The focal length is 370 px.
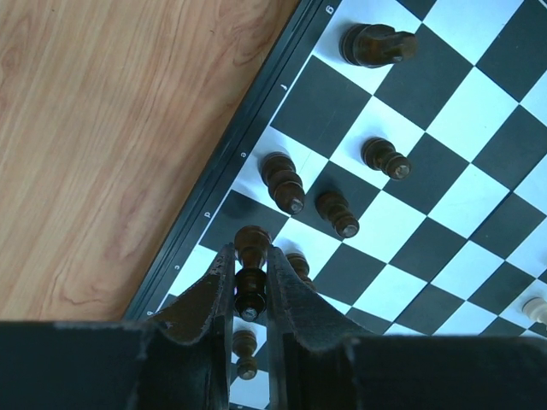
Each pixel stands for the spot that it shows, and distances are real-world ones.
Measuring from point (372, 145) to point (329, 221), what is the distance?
0.042 m

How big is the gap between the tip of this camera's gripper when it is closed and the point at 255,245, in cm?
1.1

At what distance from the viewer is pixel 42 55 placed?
15.6cm

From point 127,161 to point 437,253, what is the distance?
184 millimetres

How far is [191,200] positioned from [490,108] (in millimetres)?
155

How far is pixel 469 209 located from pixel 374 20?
12.0 cm

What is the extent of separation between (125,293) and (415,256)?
0.177m

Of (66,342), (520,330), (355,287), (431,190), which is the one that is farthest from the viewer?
(520,330)

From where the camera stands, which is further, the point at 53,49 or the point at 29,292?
the point at 29,292

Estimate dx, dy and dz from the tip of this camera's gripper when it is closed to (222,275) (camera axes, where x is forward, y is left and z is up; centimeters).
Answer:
(-4.4, 0.6, -0.1)

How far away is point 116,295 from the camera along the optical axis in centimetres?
22.0

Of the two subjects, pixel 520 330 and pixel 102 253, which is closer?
pixel 102 253

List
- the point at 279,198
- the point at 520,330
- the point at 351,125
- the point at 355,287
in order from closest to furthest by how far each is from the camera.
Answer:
the point at 279,198 → the point at 351,125 → the point at 355,287 → the point at 520,330

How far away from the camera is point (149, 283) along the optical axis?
19.6 centimetres

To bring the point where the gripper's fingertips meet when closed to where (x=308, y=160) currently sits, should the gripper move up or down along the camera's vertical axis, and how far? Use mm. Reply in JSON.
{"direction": "up", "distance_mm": 41}

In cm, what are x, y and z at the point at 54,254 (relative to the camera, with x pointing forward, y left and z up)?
(20.0, 12.3, -2.8)

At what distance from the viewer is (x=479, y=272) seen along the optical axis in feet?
0.788

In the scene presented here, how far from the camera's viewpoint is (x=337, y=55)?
162 mm

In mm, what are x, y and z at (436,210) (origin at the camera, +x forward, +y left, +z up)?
(211, -91, -3)

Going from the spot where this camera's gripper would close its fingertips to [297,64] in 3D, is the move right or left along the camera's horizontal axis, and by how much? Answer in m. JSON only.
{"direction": "right", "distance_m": 0.019}

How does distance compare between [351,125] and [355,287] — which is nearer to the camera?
[351,125]

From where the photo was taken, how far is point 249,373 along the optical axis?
0.673 ft

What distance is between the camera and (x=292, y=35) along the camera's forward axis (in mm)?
155

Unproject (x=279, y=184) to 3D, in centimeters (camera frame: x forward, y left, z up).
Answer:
(15.7, -0.2, 0.9)

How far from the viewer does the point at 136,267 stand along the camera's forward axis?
21.4 cm

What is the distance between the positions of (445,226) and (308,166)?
95 millimetres

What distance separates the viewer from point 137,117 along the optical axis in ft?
0.578
